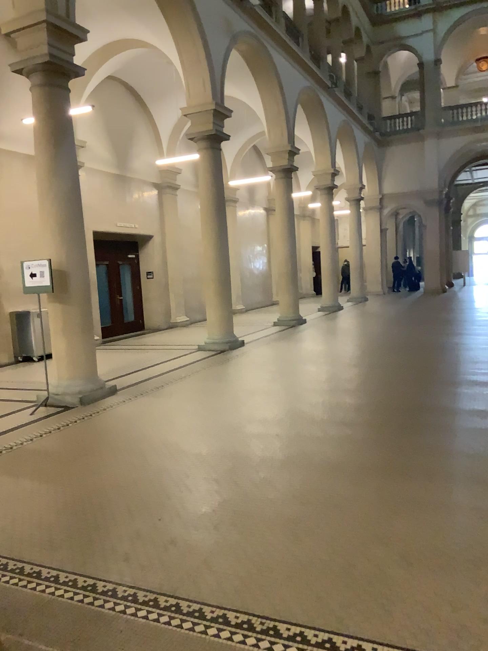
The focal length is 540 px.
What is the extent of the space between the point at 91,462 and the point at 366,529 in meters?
2.38

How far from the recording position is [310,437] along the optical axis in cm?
477

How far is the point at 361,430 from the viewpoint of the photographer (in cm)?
487

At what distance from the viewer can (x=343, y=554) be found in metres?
2.87

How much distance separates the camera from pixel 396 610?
239 centimetres

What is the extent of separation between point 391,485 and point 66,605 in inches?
85.7

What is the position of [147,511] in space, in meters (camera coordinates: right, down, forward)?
(-0.62, 1.26, 3.52)

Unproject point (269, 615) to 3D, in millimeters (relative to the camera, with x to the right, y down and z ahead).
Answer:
(118, 1319, 2398)

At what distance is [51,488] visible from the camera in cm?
399

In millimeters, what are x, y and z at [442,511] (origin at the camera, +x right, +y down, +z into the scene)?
(1212, 1171, 3281)

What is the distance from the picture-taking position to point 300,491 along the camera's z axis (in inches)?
145

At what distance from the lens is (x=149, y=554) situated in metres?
2.98

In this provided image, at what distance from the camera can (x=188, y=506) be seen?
3557 mm

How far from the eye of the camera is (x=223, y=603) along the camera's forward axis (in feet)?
8.23
